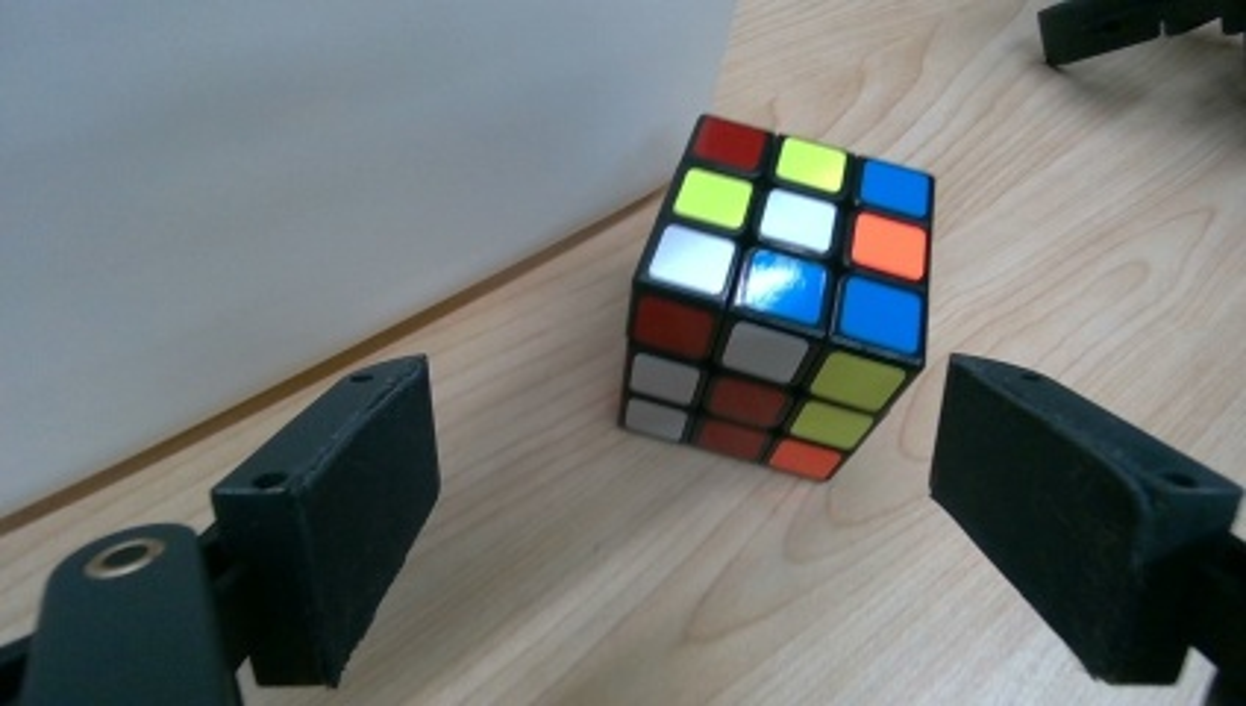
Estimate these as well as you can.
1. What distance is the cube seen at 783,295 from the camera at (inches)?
4.8 in.
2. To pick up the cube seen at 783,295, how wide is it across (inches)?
2.2 in.
